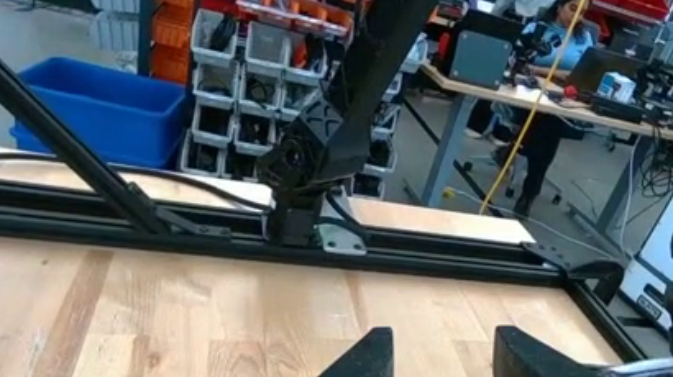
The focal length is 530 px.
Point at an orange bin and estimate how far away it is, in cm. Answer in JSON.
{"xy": [169, 33], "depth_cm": 228.2}
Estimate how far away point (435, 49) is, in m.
2.187
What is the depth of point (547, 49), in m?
2.647
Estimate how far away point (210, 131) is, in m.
2.090
